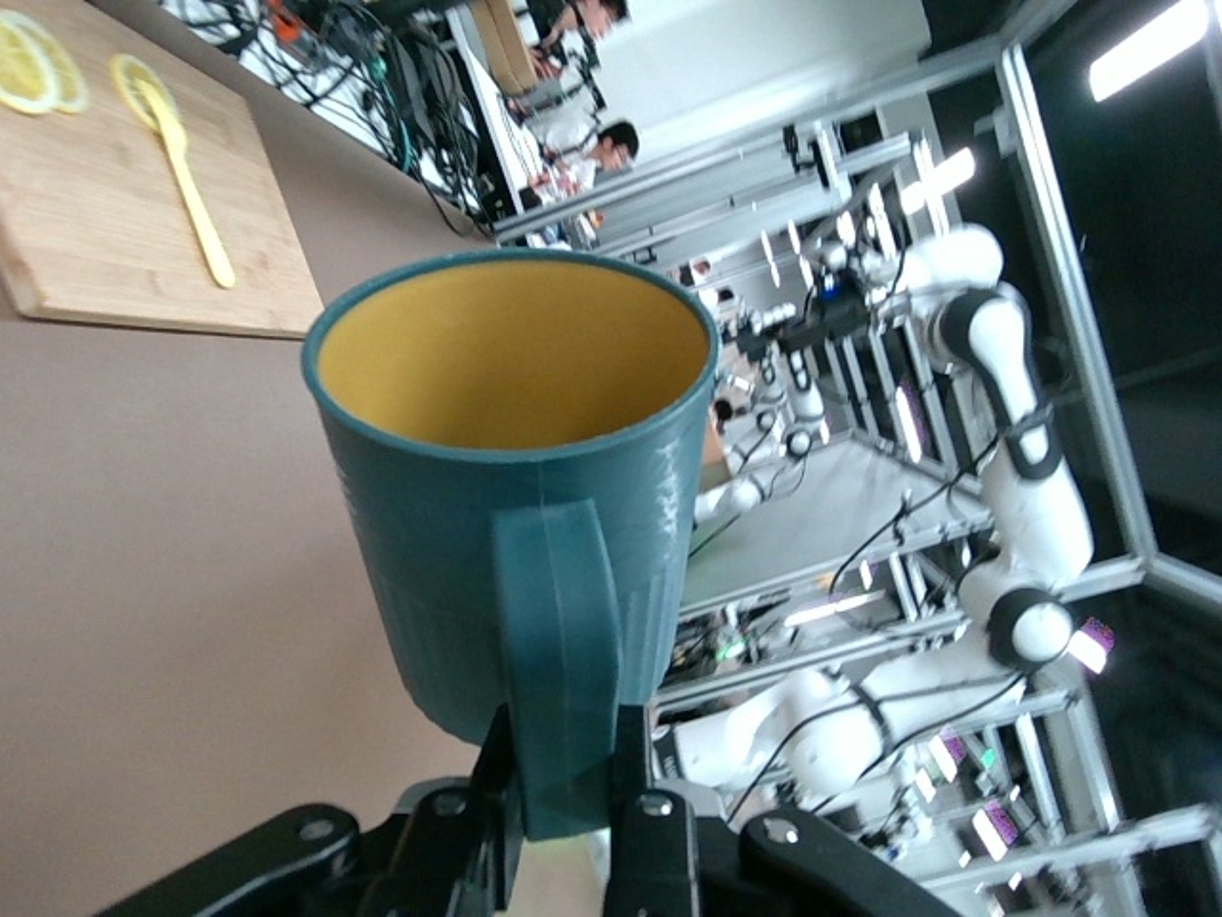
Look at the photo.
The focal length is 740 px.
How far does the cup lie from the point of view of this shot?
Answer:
7.4 inches.
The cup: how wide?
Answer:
2.5 inches.
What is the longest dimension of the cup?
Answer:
4.3 inches.
